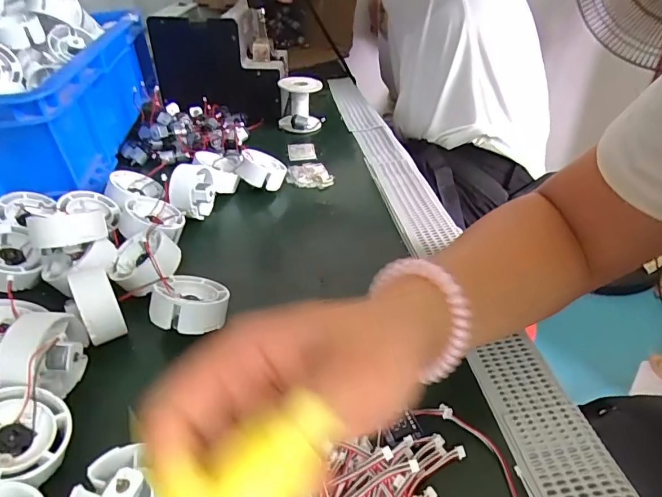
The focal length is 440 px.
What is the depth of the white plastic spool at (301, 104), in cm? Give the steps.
Edge pixels: (300, 76), (300, 133)
Physical size ≈ 8.3 cm
Apparent size = 133 − 76 = 57 px
Distance = focal length × physical size / apparent size = 440 × 8.3 / 57 = 64.1 cm
